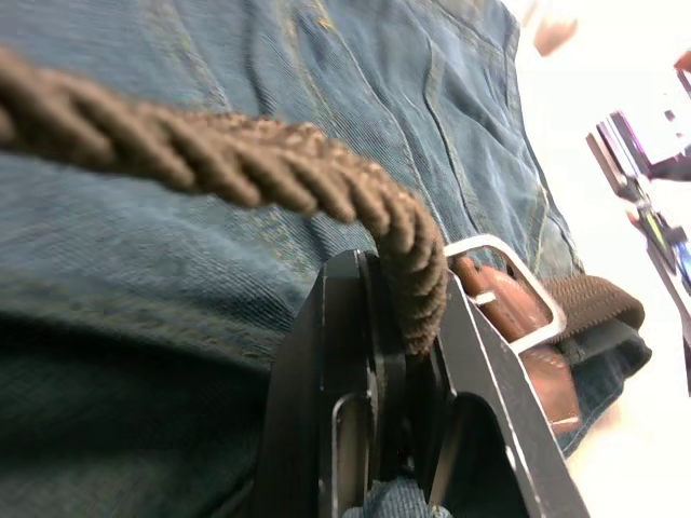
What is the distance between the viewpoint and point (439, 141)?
0.756 feet

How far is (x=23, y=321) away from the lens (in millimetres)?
71

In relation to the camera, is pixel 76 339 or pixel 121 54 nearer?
pixel 76 339

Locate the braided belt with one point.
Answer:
(269,162)

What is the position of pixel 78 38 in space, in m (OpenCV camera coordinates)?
(-0.065, -0.053, 0.103)

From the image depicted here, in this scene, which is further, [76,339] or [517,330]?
[517,330]

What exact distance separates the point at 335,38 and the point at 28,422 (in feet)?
0.60

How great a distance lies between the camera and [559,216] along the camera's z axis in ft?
1.10

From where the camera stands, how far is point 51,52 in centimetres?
9.7

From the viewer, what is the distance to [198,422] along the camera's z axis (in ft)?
0.27

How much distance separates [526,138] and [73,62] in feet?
1.16

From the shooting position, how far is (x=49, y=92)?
0.04 metres

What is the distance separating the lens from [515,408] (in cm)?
5.8

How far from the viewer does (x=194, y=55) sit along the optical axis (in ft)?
0.42

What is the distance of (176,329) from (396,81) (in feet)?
0.61

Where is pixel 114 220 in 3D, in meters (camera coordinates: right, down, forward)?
(-0.048, -0.007, 0.089)

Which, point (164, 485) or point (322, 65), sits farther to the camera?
point (322, 65)
